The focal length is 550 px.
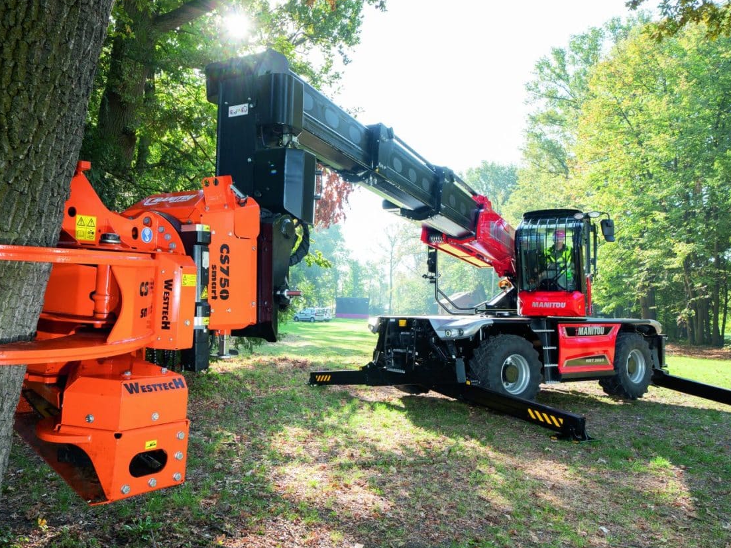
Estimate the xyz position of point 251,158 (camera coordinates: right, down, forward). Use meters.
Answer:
(-0.86, -0.87, 4.03)

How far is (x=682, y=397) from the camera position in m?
10.2

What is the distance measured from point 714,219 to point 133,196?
22879mm

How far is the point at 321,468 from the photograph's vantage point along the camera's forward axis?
16.5 feet

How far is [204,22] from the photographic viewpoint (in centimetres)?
1078

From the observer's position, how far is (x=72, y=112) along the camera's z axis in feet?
6.74

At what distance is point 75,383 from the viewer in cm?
271

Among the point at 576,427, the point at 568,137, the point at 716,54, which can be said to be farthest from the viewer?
the point at 568,137

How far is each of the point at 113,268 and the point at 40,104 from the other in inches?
40.4

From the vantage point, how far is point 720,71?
22.9m

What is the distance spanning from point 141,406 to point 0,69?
1.70 meters

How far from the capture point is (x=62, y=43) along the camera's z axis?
1938 mm

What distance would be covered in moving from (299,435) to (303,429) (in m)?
0.27

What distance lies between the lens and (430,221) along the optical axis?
7.43 meters

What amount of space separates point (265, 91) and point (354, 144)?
1.35 metres

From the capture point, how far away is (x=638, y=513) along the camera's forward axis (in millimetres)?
4557

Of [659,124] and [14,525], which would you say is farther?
[659,124]

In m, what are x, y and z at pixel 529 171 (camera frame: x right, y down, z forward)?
(11.91, -7.60, 42.47)

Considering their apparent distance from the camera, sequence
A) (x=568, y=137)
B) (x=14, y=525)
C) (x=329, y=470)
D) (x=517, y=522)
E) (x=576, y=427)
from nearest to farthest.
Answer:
(x=14, y=525) < (x=517, y=522) < (x=329, y=470) < (x=576, y=427) < (x=568, y=137)

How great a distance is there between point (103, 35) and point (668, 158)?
2550 cm

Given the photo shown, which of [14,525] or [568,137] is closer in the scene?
[14,525]

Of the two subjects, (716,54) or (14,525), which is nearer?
(14,525)

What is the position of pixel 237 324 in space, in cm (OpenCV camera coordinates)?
(-84, 33, 351)
